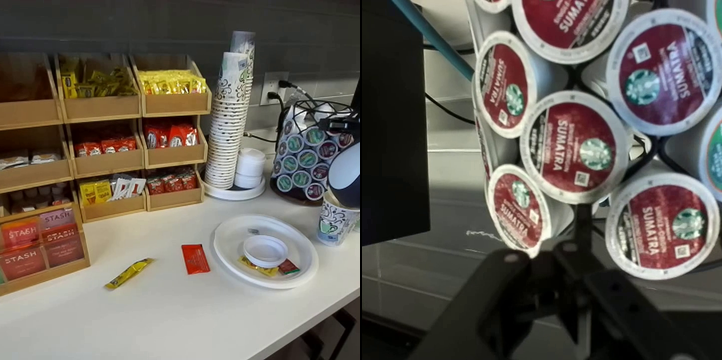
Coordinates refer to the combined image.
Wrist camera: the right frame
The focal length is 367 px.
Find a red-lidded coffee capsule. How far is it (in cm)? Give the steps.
Position in the image: (664, 227)
Edge pixels: (605, 231), (720, 220)
Size in pixels = √((720 − 605)² + (231 − 220)²) = 116 px
True size ≈ 5.0 cm
Distance from the camera = focal length × true size / size in pixels = 367 × 5.0 / 116 = 15.8 cm
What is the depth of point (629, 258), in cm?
16.1
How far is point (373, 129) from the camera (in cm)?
47.3
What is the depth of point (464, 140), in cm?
72.3
